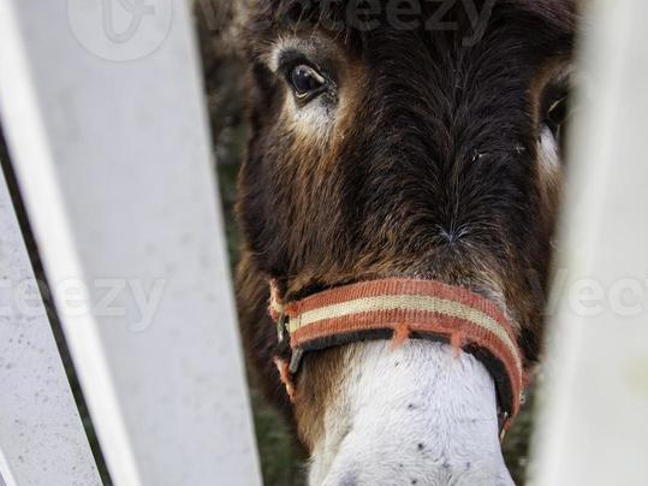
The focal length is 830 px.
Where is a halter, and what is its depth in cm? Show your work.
Position in the image: (399, 325)
Edges: (269, 310), (517, 344)
Apparent span = √((517 − 269)² + (344 − 310)²) = 250 px
Real span ≈ 15.4 cm
Distance = focal length × real span / apparent span = 830 × 15.4 / 250 = 51.1 cm
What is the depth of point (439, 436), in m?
0.428
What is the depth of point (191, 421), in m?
0.295
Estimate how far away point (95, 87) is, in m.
0.244
